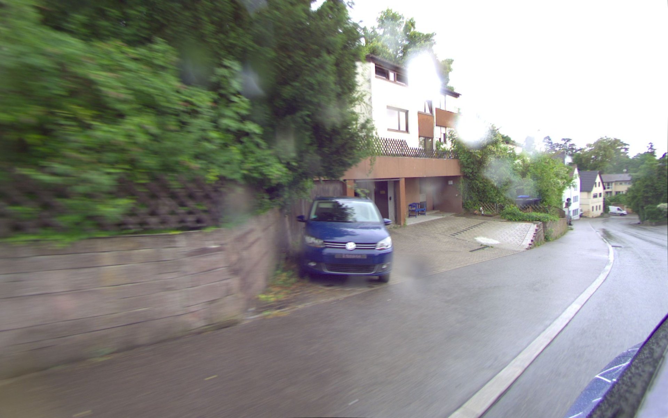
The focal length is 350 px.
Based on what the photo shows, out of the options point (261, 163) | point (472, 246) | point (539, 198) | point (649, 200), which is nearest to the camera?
point (261, 163)

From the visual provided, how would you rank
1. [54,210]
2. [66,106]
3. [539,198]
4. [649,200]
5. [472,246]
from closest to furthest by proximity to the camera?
1. [54,210]
2. [66,106]
3. [472,246]
4. [539,198]
5. [649,200]

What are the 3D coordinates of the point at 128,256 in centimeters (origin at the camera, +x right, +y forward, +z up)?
(-193, 331, -48)

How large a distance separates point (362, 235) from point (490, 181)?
1756 cm

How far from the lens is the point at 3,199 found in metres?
2.84

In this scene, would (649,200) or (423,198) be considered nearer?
(423,198)

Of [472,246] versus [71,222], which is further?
[472,246]

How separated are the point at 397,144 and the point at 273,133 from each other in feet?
45.0

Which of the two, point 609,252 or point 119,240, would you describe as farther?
point 609,252

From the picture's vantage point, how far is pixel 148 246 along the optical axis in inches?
136

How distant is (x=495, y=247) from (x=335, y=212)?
7995mm

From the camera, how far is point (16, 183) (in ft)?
9.06

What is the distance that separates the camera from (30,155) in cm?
323

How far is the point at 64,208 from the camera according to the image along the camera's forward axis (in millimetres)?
3066

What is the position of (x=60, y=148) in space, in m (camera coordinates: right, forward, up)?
(-2.79, 3.58, 0.57)

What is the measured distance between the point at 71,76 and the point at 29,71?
0.92 ft

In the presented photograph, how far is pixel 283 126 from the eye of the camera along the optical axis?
608 cm

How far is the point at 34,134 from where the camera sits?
3007mm

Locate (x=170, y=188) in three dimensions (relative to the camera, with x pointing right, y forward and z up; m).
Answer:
(-1.67, 3.62, 0.17)

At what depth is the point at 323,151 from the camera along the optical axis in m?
8.01

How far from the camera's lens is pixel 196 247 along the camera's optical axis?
376 cm

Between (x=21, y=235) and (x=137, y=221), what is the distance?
0.88 metres

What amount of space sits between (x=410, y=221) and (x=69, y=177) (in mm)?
16320
